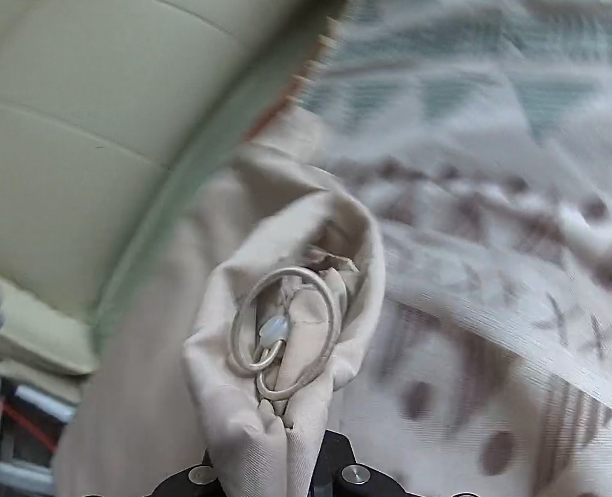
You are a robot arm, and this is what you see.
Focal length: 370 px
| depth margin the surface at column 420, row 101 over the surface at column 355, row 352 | 0.151 m |
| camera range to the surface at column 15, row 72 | 0.351 m |
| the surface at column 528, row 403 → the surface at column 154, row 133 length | 0.500 m |
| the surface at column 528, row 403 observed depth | 0.109 m |
